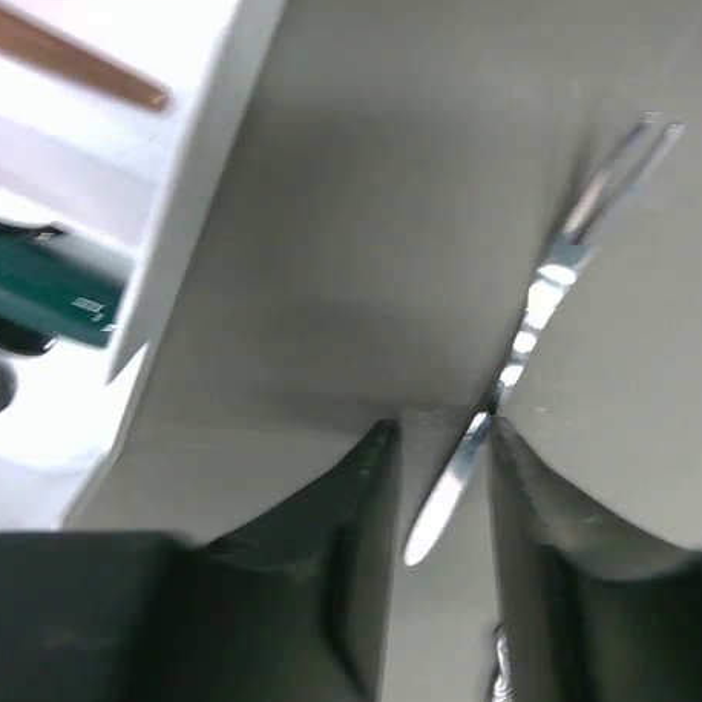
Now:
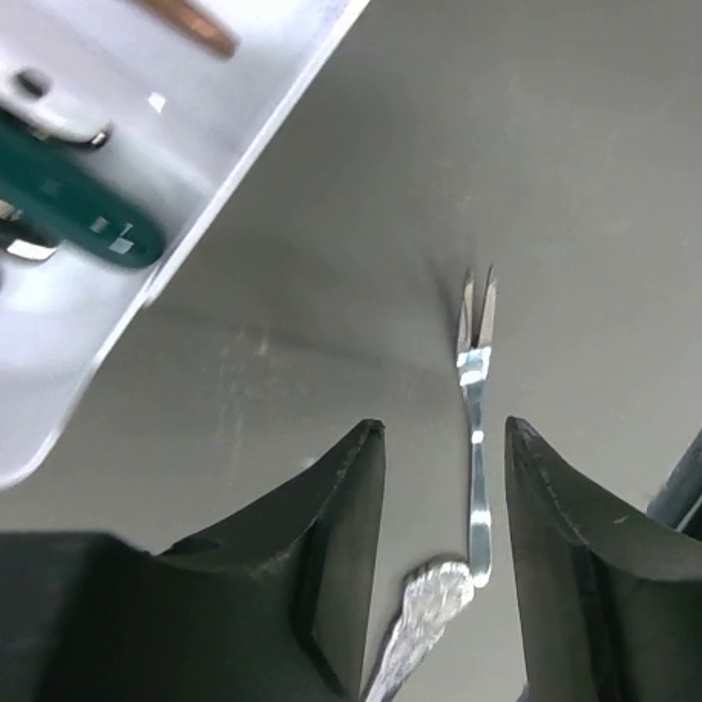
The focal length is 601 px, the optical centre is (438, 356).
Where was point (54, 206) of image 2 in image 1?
[31, 299]
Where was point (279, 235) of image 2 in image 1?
[271, 284]
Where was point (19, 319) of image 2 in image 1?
[41, 414]
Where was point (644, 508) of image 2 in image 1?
out of view
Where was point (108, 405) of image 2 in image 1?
[147, 485]
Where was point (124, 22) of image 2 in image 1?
[56, 99]
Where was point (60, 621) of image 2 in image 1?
on the gripper
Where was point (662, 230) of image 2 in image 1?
out of view
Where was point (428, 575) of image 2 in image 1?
hidden
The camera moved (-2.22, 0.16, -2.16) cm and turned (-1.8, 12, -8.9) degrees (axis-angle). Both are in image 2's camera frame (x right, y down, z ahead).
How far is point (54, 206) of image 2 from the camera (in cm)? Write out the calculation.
Same point in image 1: (31, 299)
Lens distortion: small
Without the rotation = (31, 299) rotated by (1.8, -12, 8.9) degrees = (-170, 181)
Shift in x = -170 - 54 = -224 px
Pixels from centre = -170 - 438 = -608 px
Depth = (focal length · move right - pixels from centre · move ahead) / shift = (601 · (-2.22) - (-608) · (-2.16)) / (-224) = (-1334.22 - 1313.28) / (-224) = -2647.5 / (-224) = 11.8 cm
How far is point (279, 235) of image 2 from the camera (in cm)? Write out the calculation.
Same point in image 1: (271, 284)
Lens distortion: small
Without the rotation = (271, 284) rotated by (1.8, -12, 8.9) degrees = (140, 220)
Shift in x = 140 - 279 = -139 px
Pixels from centre = 140 - 438 = -298 px
Depth = (focal length · move right - pixels from centre · move ahead) / shift = (601 · (-2.22) - (-298) · (-2.16)) / (-139) = (-1334.22 - 643.68) / (-139) = -1977.9 / (-139) = 14.2 cm
